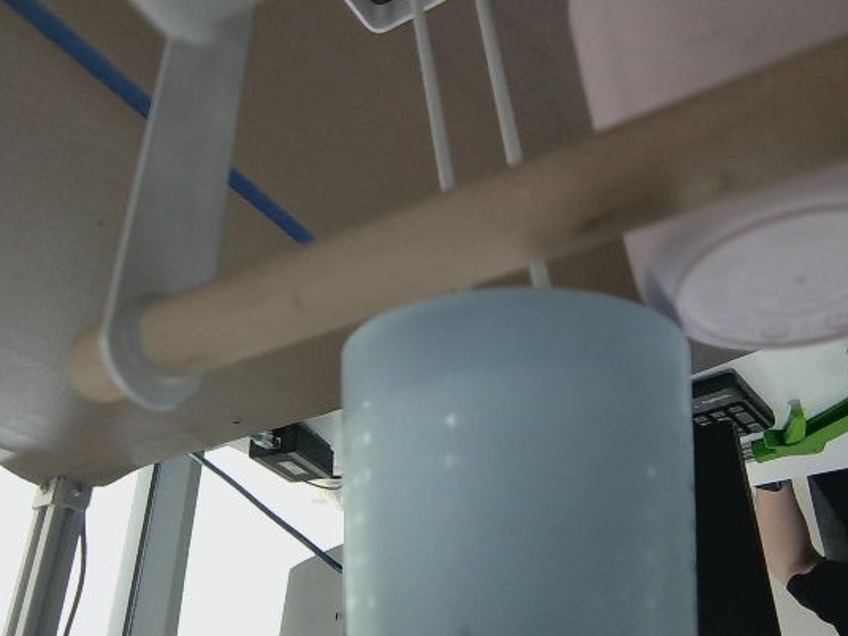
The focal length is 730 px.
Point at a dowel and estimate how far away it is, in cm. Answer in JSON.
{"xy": [496, 233], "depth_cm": 9.1}
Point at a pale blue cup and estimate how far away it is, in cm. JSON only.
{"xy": [512, 486], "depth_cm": 9.8}
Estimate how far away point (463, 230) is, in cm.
9.2
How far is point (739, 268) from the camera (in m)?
0.126
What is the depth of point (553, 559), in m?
0.097
